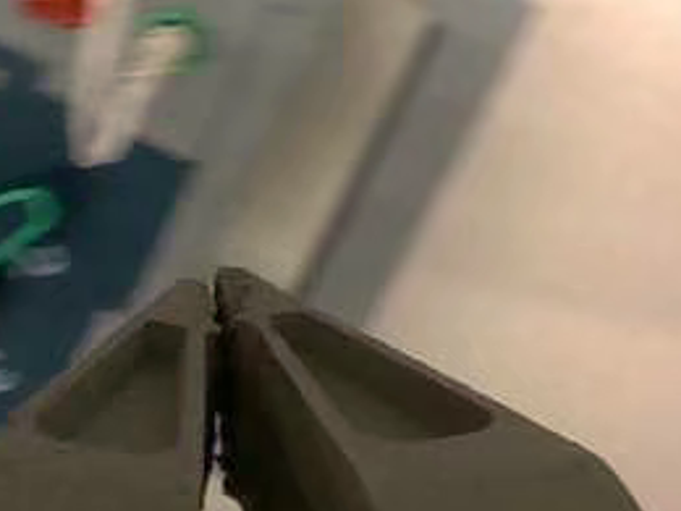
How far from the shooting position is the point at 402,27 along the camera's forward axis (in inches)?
12.05

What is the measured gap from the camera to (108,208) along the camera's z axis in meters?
0.235

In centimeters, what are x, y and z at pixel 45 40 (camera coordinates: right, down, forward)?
(-6.2, -4.5, 22.4)

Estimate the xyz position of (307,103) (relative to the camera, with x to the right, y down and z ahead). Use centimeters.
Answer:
(-1.0, -4.3, 31.2)

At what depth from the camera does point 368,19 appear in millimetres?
305

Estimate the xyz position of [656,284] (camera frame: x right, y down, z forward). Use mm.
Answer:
(84, 7, 325)

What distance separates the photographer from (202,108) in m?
0.230

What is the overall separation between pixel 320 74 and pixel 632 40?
0.082 m

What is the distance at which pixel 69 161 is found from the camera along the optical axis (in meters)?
0.232

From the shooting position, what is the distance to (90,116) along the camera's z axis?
228 millimetres

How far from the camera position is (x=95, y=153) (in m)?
0.231

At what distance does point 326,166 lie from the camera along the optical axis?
316 millimetres

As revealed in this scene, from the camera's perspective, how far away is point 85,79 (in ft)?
0.742

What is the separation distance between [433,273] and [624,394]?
62 mm
